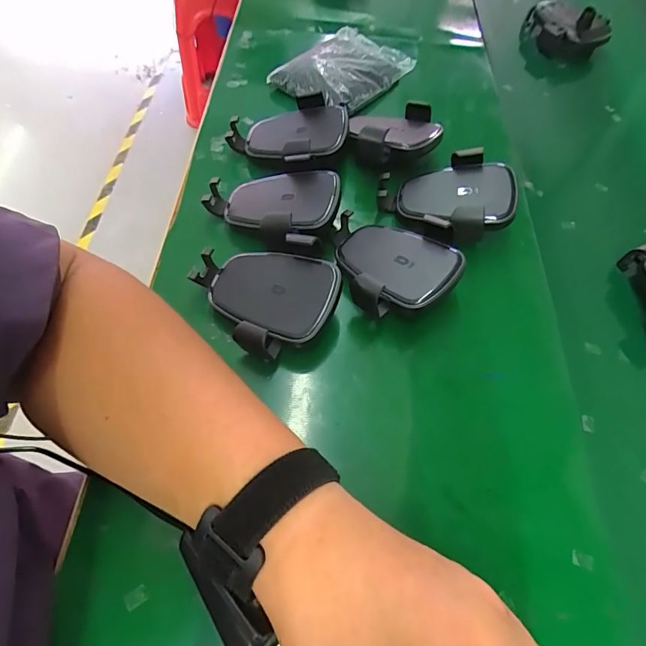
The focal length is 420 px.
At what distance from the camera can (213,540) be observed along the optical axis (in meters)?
0.18

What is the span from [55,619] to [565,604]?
0.30 metres

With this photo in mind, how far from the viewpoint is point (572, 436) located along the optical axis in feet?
1.01

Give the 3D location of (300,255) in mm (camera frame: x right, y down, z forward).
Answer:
(-17, -52, 325)

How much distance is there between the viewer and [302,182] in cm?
37.6

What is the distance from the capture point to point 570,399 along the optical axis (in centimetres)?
32.1

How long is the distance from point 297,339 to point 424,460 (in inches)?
4.84

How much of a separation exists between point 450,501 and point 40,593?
25.7cm

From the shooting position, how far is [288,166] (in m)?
0.38

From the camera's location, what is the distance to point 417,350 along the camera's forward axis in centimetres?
32.5

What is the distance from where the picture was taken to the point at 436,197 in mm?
389

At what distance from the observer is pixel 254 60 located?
509 mm

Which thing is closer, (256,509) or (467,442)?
(256,509)

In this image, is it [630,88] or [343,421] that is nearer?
[343,421]

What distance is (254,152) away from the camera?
0.42 m

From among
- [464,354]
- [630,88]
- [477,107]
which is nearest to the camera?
[464,354]

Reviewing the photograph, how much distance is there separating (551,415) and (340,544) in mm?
219

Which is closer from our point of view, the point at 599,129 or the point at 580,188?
the point at 599,129

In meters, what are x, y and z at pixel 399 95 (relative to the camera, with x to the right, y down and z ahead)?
(0.094, -0.280, 0.515)

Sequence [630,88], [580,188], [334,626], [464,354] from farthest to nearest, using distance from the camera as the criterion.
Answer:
[580,188], [630,88], [464,354], [334,626]

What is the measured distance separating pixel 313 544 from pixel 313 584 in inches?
0.56

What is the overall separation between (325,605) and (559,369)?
26.5 centimetres

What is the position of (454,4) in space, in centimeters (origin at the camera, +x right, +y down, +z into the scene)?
(22.4, -54.3, 71.4)
